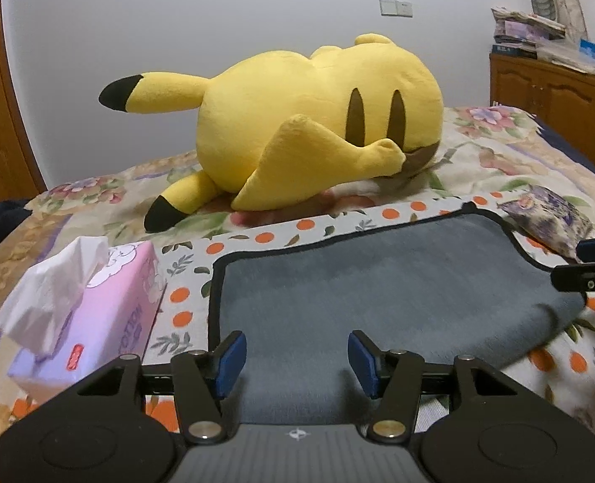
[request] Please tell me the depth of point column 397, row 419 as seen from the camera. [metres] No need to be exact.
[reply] 0.06
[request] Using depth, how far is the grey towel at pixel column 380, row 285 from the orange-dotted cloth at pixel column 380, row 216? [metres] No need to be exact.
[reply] 0.13
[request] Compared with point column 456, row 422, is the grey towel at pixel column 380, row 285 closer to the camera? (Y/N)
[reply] N
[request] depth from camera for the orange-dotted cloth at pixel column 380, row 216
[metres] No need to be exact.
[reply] 0.36
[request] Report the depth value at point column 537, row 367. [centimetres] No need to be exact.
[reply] 16
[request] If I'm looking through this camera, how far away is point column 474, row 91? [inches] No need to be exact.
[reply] 57
